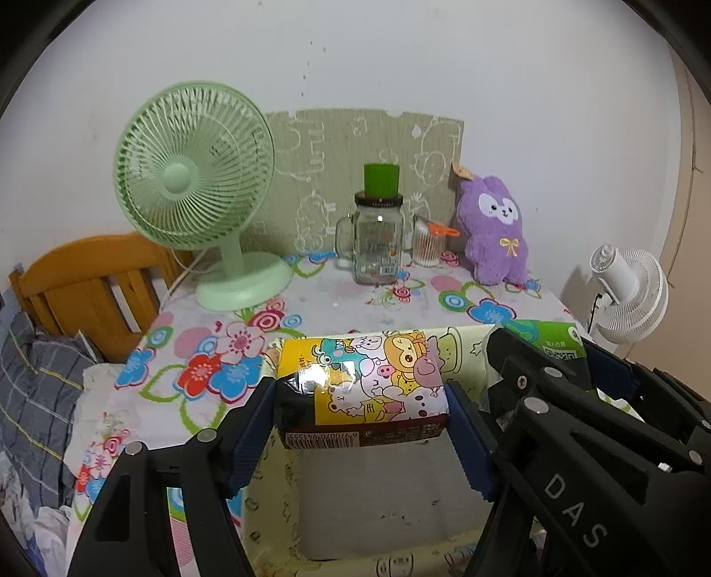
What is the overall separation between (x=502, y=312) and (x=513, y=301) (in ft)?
0.154

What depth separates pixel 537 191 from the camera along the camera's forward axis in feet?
1.616

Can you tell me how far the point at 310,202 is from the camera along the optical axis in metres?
0.481

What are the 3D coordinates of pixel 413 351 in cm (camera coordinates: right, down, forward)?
(2.6, 1.9, 12.5)

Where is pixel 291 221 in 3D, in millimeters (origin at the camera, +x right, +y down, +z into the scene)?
(-130, -172, 500)

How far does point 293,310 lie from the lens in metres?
0.379

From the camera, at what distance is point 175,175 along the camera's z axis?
0.214 meters

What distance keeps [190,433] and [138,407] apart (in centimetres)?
8.9

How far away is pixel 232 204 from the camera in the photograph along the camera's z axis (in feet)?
0.888

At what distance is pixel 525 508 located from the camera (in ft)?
0.142

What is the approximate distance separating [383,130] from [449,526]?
0.553 m

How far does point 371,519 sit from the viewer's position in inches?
6.27

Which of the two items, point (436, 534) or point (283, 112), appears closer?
point (436, 534)

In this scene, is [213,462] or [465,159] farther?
[465,159]

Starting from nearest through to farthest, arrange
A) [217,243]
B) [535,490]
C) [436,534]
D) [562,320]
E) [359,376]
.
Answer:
[535,490] → [359,376] → [436,534] → [217,243] → [562,320]

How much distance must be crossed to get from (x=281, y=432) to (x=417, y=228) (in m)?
0.442

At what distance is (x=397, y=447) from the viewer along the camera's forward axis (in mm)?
210

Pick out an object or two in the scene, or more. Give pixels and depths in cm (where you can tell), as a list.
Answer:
- cartoon-printed tissue pack (360, 391): 11.0 cm
- wooden chair (85, 284)
- purple plush rabbit (496, 231): 41.8 cm
- small cup (427, 244): 46.8 cm
- green desk fan (196, 195): 24.1 cm
- green lid (381, 181): 35.0 cm
